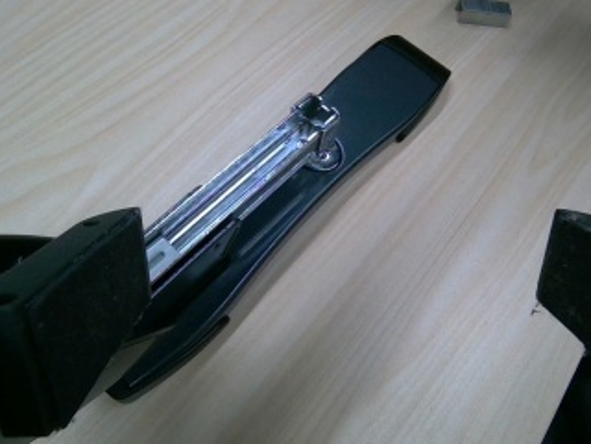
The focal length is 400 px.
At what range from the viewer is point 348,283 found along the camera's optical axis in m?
0.187

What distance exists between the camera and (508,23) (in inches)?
10.49

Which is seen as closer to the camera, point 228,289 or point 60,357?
point 60,357

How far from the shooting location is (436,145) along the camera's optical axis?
221mm

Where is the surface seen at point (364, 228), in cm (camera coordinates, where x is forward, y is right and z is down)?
(19.9, 3.5, 0.3)

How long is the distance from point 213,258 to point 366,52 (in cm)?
14.6

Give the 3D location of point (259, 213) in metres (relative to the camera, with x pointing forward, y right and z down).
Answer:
(0.183, -0.016, -0.004)

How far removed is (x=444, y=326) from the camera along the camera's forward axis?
18.2cm

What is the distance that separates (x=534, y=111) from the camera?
23.6 centimetres

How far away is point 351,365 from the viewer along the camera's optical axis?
17.3 cm

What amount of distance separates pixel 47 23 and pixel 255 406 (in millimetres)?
241

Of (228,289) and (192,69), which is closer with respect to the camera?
(228,289)

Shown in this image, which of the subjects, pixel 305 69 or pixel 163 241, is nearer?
pixel 163 241

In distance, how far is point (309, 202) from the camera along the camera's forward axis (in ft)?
0.615

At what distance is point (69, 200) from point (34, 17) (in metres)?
0.125

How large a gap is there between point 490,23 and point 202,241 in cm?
24.8

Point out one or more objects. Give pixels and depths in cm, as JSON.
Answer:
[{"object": "channel", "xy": [241, 180], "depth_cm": 15.9}]

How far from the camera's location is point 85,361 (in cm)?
6.9
